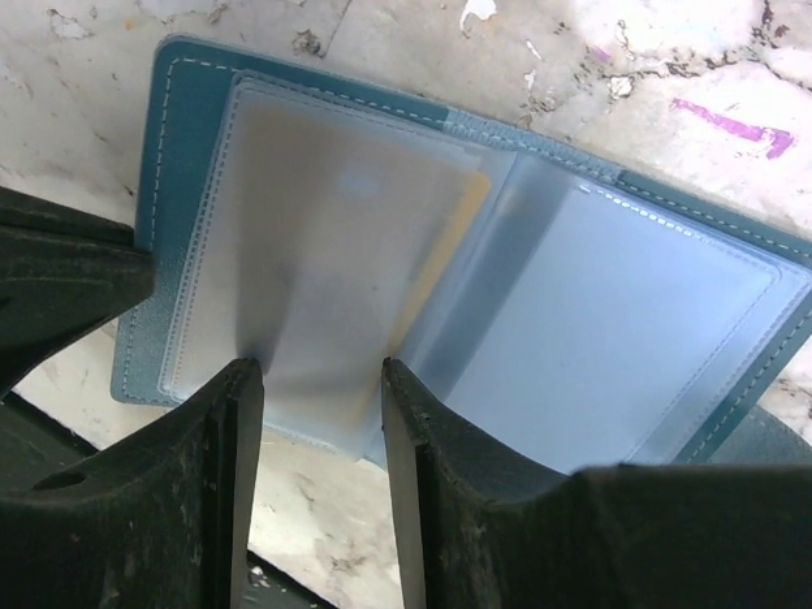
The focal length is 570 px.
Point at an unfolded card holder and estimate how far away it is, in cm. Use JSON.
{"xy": [176, 154], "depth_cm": 11.4}
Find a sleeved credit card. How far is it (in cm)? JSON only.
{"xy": [345, 230], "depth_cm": 13.2}
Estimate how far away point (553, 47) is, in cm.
11.9
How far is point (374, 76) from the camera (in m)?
0.13
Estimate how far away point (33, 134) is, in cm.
14.6
